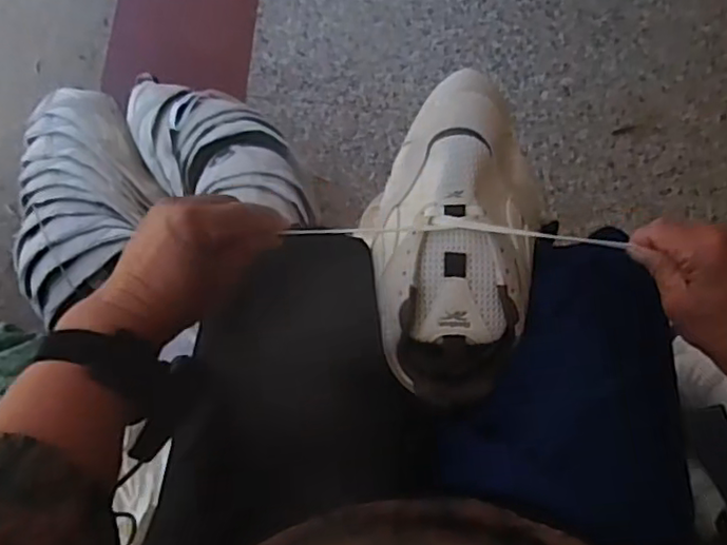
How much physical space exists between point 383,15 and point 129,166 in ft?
1.57

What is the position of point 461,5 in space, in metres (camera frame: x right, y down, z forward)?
(0.165, -0.431, 1.066)

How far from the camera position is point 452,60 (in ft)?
3.39

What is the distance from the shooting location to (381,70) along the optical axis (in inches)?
40.35

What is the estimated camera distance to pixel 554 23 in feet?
3.48

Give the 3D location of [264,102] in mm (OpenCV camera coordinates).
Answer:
(-146, -255, 1005)

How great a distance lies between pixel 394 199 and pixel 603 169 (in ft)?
1.96

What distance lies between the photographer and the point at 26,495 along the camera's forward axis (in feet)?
1.01

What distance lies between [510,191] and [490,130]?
49 millimetres

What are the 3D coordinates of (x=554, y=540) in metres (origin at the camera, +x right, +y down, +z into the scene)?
(0.119, 0.166, 0.376)

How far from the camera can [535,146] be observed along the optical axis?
3.231 ft

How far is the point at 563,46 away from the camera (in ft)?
3.42

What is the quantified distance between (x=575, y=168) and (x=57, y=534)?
2.840 feet

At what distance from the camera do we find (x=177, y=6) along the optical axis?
107.9cm

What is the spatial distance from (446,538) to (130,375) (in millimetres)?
215

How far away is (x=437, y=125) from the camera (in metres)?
0.47

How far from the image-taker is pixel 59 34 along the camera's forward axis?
1066 mm

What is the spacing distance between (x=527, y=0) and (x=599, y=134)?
26.8 centimetres
